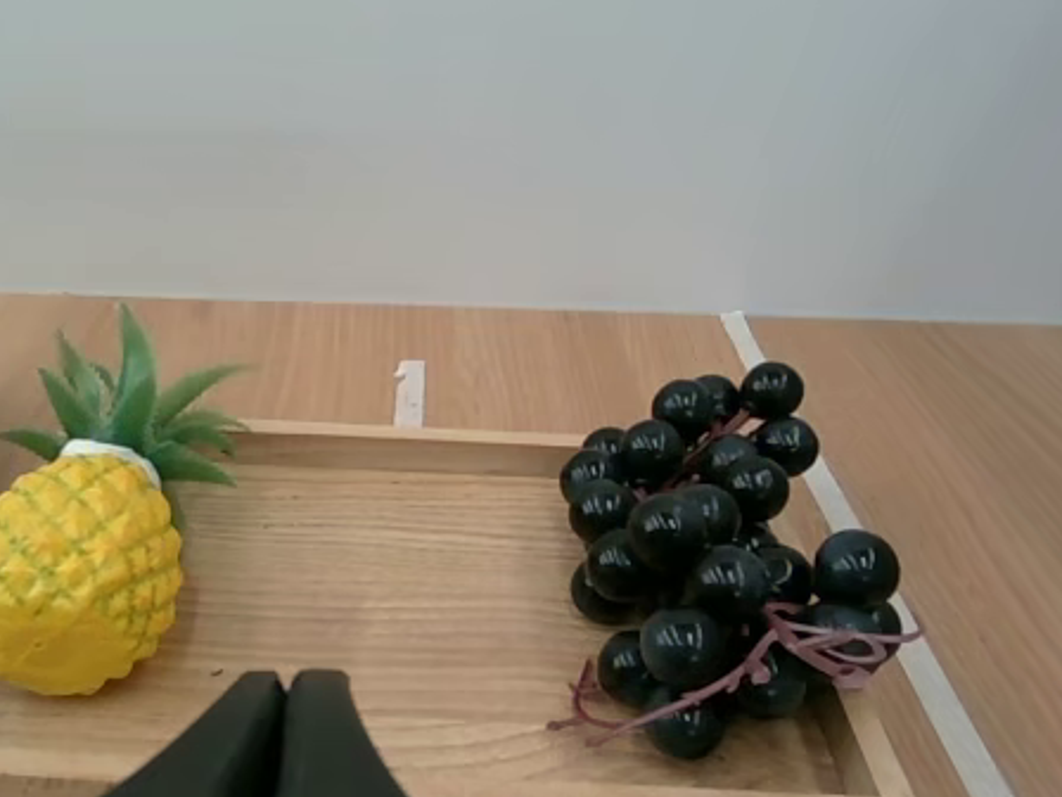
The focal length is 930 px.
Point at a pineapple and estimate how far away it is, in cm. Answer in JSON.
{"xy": [69, 577], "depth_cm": 22.9}
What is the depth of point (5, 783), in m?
0.227
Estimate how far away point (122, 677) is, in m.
0.268
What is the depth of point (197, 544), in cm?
31.6
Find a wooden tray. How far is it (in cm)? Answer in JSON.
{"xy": [401, 558], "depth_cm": 31.2}
